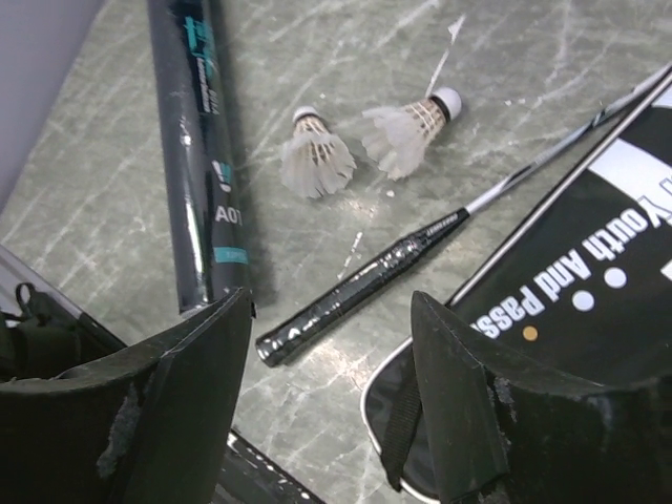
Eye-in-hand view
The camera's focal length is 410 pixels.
Prompt: Okay, and how long is the black racket handle at [284, 341]?
Response: I'd put the black racket handle at [284, 341] at 20.5 centimetres.

Prompt: Width across the black racket handle at [284, 341], please.
Response: The black racket handle at [284, 341]: about 2.3 centimetres.

Prompt: How far away from the viewer does the black racket handle at [284, 341] sit?
Response: I'd estimate 34.5 centimetres.

Prompt: Give an estimate of the distance between the dark tube at [206, 217] and the black racket handle at [284, 341].
Response: Estimated: 12.7 centimetres.

